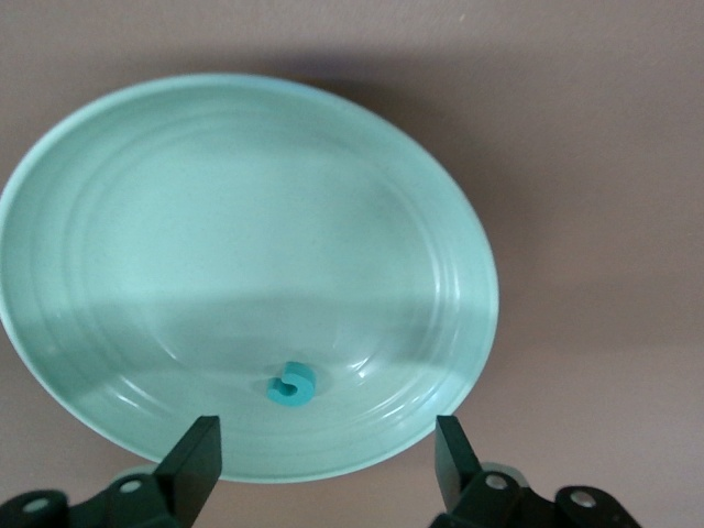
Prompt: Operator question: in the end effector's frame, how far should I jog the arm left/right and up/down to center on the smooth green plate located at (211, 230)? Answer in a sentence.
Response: Move the gripper 4.9 cm to the left and 7.7 cm up.

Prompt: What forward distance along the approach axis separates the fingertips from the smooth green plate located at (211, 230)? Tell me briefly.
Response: 1.7 cm in the pointing direction.

